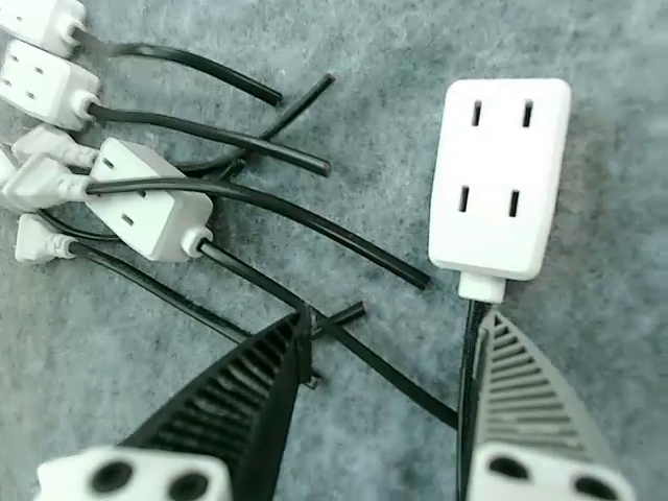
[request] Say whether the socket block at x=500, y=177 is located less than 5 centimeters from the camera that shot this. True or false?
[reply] False
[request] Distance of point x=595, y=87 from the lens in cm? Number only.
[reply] 12.5
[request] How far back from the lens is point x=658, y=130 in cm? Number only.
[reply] 11.8
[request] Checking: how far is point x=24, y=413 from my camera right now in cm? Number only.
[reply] 23.6
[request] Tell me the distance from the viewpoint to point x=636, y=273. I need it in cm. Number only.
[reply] 11.8
